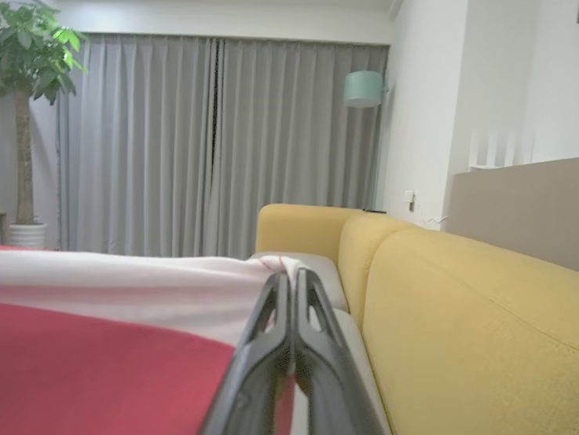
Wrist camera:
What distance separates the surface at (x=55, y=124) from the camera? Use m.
3.598 m
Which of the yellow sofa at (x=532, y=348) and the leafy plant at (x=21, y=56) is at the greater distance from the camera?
The leafy plant
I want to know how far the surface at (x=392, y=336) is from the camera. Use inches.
36.6 in
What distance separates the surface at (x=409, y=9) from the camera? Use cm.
268.6 cm
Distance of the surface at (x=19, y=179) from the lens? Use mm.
2956 mm
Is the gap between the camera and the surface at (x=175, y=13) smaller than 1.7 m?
No
